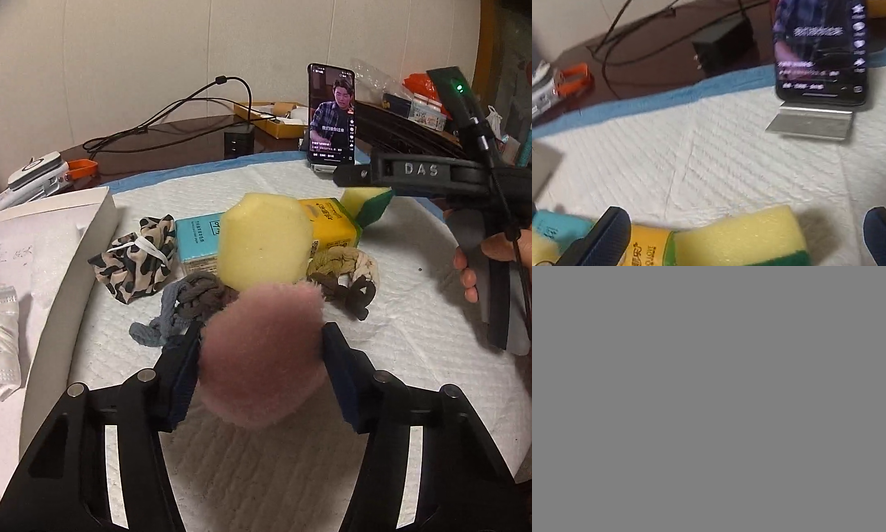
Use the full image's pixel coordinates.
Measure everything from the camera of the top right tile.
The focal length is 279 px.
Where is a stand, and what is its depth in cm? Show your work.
Position in the image: (812, 122)
Edges: (775, 117), (850, 126)
Span in pixels = sqrt((850 - 775)^2 + (126 - 117)^2) = 76 px
Real span: about 5.6 cm
Distance from the camera = focal length * real span / span in pixels = 279 * 5.6 / 76 = 20.6 cm
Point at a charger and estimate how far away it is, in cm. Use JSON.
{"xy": [723, 43], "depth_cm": 29.5}
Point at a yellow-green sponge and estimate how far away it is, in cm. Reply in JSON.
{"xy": [745, 251], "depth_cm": 11.1}
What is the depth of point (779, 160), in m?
0.195
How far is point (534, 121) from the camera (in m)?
0.372
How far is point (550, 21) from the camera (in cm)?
63.7
